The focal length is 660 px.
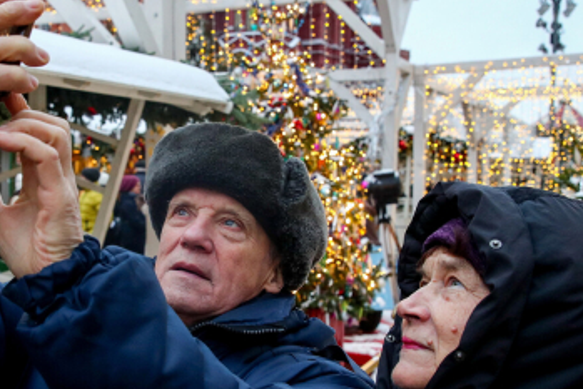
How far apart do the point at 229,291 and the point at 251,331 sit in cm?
15

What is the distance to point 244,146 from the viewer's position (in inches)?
53.7

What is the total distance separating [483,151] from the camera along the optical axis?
13219mm

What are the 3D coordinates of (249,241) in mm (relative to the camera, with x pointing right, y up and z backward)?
(-86, -96, -1354)

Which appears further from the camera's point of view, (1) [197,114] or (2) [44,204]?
(1) [197,114]

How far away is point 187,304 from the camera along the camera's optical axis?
1256 mm

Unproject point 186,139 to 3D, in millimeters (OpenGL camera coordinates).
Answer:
(-224, 117, -1420)

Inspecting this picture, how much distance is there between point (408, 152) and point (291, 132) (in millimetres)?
10415

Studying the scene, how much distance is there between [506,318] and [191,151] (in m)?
0.75

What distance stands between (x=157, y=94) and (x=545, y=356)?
237cm

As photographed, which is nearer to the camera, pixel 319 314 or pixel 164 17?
pixel 164 17

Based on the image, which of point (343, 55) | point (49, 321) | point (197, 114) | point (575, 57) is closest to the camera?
point (49, 321)

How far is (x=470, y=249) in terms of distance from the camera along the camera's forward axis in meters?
1.02

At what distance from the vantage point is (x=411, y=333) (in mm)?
1056

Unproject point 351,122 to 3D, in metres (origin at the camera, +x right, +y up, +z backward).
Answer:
(1.37, 1.64, -15.34)

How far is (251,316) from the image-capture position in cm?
122

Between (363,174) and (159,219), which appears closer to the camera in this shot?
(159,219)

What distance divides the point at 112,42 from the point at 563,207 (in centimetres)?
306

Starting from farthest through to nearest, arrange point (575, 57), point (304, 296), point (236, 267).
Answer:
point (575, 57) > point (304, 296) > point (236, 267)

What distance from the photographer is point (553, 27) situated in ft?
39.8

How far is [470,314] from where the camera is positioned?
3.22ft

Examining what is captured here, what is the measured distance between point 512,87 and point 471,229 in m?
10.0

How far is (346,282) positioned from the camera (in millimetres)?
5609
